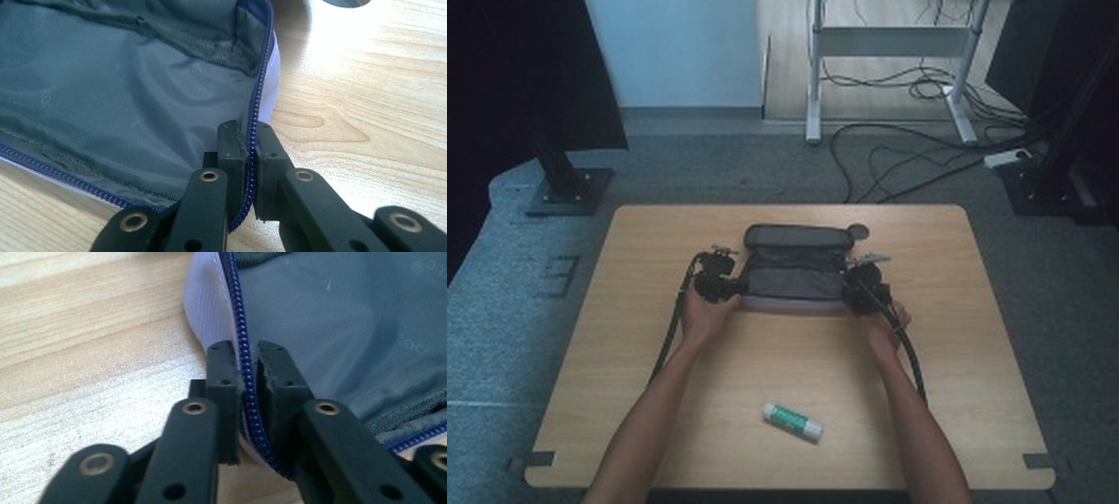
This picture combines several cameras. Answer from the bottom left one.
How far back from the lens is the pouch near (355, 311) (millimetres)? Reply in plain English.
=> Along the camera's viewing axis, the pouch near (355, 311) is 128 mm out.
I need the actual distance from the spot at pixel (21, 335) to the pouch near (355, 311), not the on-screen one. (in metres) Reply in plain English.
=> A straight line from the spot at pixel (21, 335) to the pouch near (355, 311) would be 0.141 m long.
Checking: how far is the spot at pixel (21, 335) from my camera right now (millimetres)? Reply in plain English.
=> Relative to the camera, the spot at pixel (21, 335) sits at a depth of 112 mm.
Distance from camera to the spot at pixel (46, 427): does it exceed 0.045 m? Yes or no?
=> Yes
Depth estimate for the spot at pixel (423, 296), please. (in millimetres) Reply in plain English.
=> The spot at pixel (423, 296) is at a depth of 141 mm.
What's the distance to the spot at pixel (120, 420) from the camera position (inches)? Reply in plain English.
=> From the lens, the spot at pixel (120, 420) is about 4.2 in away.
